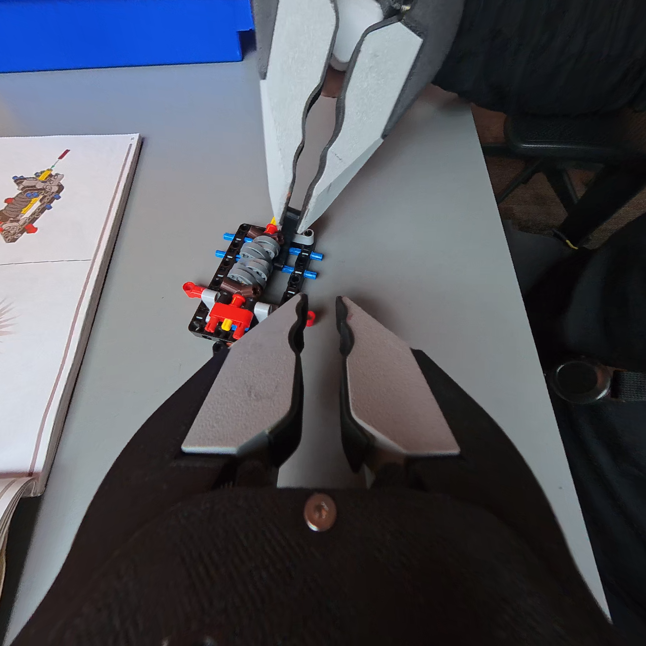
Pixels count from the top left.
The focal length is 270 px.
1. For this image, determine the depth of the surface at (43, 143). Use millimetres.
230 mm
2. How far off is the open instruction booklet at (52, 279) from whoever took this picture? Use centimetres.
17.9 cm
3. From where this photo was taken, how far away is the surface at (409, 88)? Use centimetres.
13.0 cm
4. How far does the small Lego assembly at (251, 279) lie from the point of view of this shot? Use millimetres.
159 mm
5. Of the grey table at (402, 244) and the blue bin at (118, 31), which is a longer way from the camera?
the blue bin
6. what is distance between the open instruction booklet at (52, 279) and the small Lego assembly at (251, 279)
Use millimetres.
139 mm
